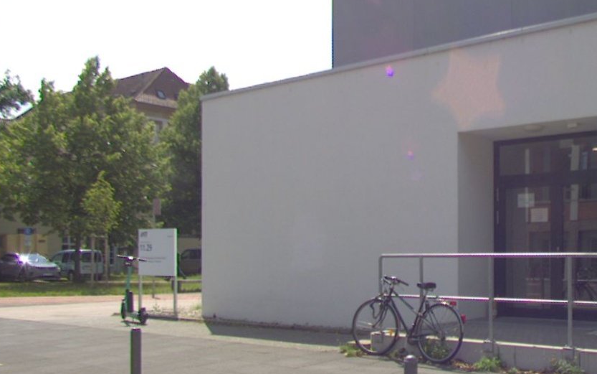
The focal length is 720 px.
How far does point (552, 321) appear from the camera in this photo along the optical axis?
10.5 m

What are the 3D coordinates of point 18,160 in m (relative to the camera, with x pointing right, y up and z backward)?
(-11.88, 1.03, -34.01)

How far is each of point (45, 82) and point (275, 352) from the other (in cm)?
2545

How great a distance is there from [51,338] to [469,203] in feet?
24.6

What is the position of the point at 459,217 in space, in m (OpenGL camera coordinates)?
(2.44, -0.45, -10.62)

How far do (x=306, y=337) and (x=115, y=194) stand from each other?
2310cm

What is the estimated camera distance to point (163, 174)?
33470 mm

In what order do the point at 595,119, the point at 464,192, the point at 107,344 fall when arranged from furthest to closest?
1. the point at 107,344
2. the point at 464,192
3. the point at 595,119

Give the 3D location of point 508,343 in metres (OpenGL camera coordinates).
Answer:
(2.51, -1.82, -8.20)

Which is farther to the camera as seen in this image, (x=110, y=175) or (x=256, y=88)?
(x=110, y=175)

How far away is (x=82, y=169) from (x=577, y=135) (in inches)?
973

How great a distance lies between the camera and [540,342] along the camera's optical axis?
8184mm

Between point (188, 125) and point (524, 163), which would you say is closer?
point (524, 163)

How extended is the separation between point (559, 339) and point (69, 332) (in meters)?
8.94

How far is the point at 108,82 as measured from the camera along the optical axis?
35287 millimetres

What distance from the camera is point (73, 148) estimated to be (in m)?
32.3

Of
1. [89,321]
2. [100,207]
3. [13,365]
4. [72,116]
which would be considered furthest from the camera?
[72,116]

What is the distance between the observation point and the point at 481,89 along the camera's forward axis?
1046 centimetres

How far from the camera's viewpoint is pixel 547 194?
42.0ft

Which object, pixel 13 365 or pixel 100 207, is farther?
pixel 100 207

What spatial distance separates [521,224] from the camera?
1216 centimetres

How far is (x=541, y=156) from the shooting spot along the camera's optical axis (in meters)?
12.6

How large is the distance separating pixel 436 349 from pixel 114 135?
27.6 m
